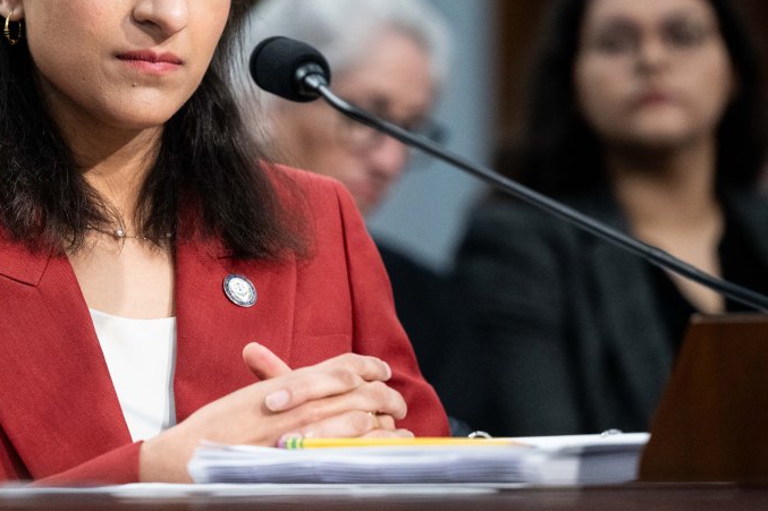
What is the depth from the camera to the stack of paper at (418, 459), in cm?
323.5
